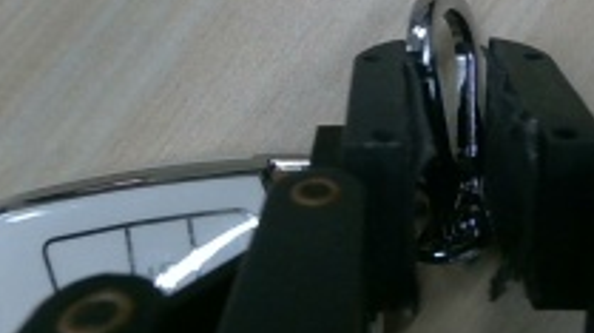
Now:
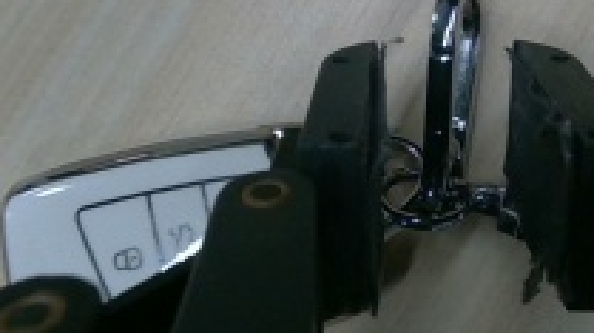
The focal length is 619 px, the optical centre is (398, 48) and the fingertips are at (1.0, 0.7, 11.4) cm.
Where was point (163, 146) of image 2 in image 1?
[155, 172]
